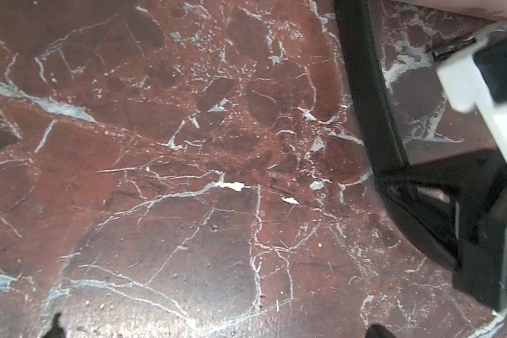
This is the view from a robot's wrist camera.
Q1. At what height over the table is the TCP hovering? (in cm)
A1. about 14.6 cm

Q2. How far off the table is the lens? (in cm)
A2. about 23.3 cm

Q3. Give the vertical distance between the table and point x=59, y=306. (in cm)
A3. about 0.0 cm

